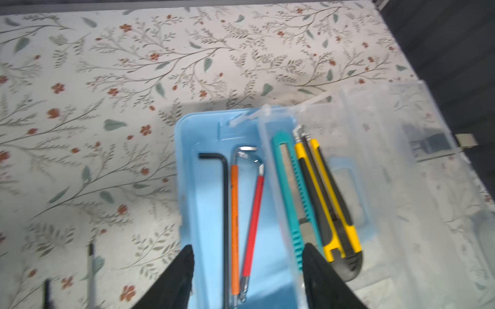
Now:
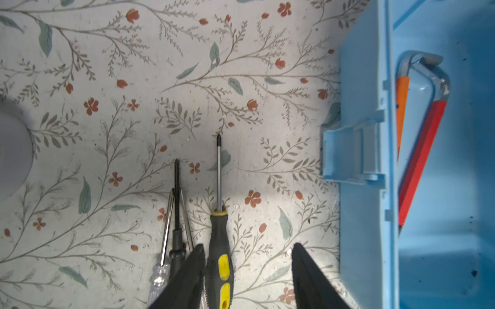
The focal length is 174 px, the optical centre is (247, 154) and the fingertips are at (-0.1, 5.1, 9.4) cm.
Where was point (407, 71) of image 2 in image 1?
[235, 159]
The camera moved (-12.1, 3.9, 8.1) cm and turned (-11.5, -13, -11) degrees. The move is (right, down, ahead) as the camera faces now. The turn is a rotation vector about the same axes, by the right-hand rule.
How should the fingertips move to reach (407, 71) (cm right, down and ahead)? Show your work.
Same point in image 1: (235, 159)
Lens distortion: small
With the camera's turn undone = (235, 159) rotated by (11.5, 13, 11) degrees = (277, 125)
Parallax in x = 277 − 407 = -130 px
Pixels from centre = 277 − 247 = 30 px
Depth = (focal length × move right − pixels from centre × move ahead) ÷ parallax = (174 × (-12.1) − 30 × 8.1) ÷ (-130) = (-2105.4 − 243) ÷ (-130) = -2348.4 ÷ (-130) = 18.1 cm
Right of the camera ≈ 16.7 cm
Down from the camera ≈ -8.1 cm
Offset = (right, down, depth) − fingertips = (16.7, -8.1, 18.1) − (-0.1, 5.1, 9.4) = (16.8, -13.2, 8.7) cm
Between the fingers? no
